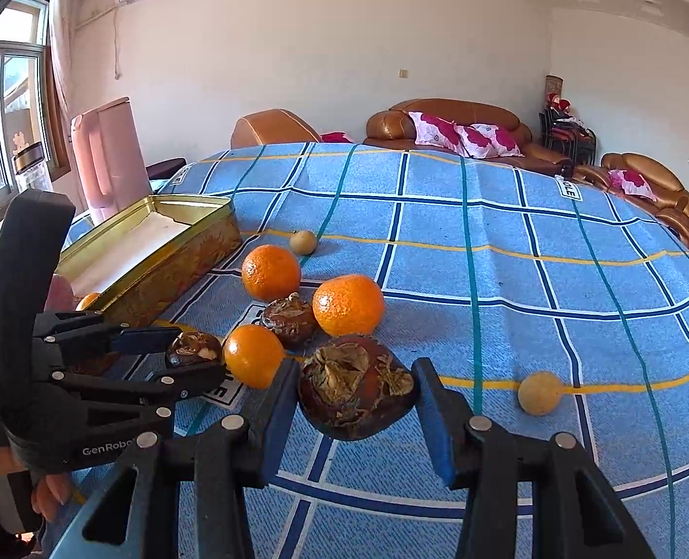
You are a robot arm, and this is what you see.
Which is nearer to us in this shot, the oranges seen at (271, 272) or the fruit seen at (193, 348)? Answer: fruit
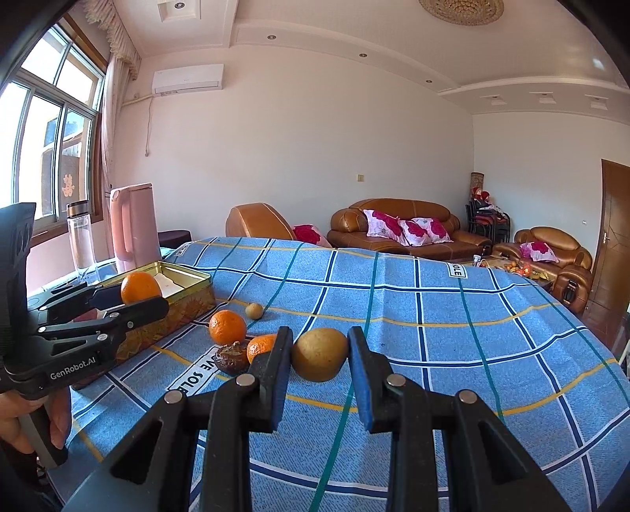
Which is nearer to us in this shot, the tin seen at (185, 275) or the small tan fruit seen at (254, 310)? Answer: small tan fruit
